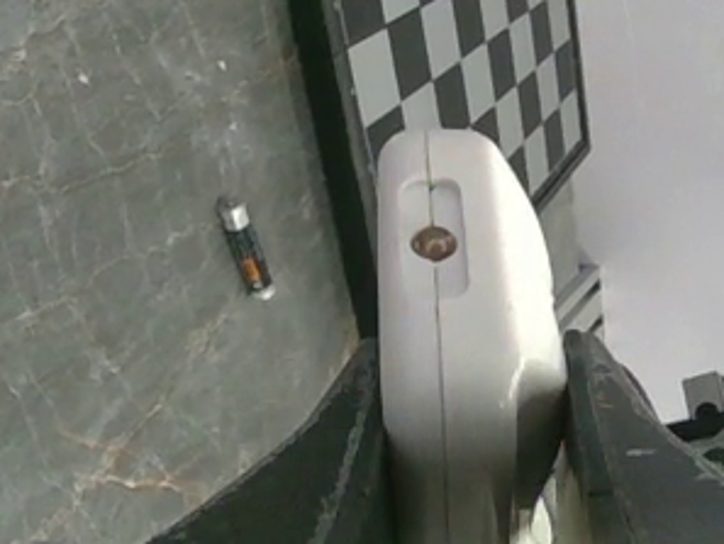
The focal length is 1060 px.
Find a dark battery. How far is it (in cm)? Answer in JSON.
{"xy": [244, 245], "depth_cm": 40.7}
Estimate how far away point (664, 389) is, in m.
0.852
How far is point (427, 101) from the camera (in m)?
0.514
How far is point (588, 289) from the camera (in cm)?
81.9
